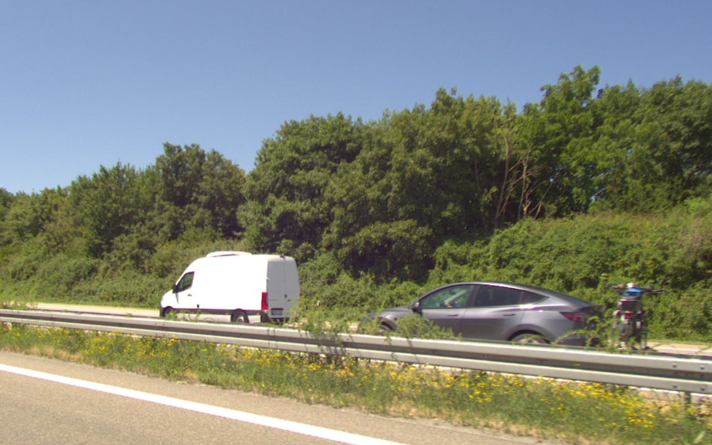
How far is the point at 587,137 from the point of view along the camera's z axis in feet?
137

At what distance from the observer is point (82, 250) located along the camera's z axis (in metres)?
53.5

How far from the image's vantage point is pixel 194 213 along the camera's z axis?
2013 inches

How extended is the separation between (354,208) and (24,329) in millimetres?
23749

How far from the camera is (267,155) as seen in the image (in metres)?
49.8

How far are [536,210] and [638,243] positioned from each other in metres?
17.2

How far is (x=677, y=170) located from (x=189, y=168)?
121 feet

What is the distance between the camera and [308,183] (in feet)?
131

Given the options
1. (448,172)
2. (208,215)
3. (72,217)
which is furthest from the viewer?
(72,217)

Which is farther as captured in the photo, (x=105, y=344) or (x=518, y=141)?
(x=518, y=141)

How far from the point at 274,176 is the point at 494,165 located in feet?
46.2

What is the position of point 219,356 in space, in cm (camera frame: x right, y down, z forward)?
(-233, 223, 1008)

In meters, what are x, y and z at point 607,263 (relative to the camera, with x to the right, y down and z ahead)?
(10.91, 1.85, 28.98)

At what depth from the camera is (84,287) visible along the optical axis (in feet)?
164

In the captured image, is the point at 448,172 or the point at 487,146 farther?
the point at 487,146

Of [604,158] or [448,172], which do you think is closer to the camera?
[448,172]

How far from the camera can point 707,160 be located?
40.9 metres

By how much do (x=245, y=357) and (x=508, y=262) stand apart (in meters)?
23.9

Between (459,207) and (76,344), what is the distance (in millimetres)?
27367

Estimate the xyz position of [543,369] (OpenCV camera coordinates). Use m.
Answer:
(2.03, 1.59, 7.00)

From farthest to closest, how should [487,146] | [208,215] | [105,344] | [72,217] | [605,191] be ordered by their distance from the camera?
1. [72,217]
2. [208,215]
3. [605,191]
4. [487,146]
5. [105,344]

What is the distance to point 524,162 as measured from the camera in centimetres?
4076

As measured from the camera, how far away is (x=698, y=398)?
6.50 m
